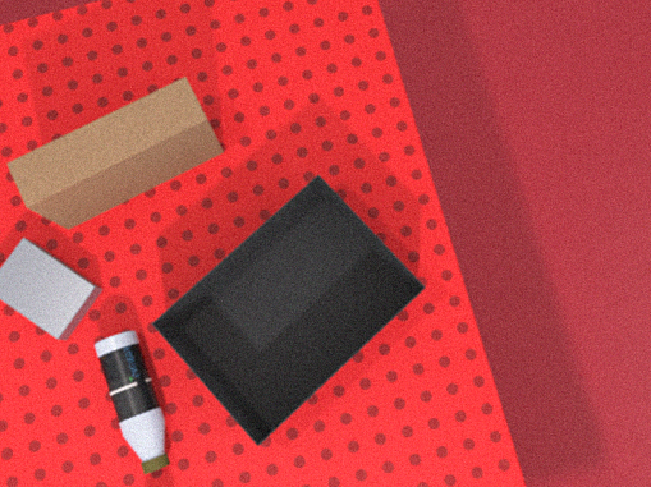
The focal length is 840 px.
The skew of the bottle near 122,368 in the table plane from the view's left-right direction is 69 deg.
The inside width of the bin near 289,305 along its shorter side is 6.6 inches.
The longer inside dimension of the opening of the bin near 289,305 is 9.3 inches.
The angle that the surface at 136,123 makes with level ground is 0 deg.
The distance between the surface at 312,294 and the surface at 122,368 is 9.0 inches.
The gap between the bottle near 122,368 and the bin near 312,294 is 1.3 inches.
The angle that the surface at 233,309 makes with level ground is 0 deg.
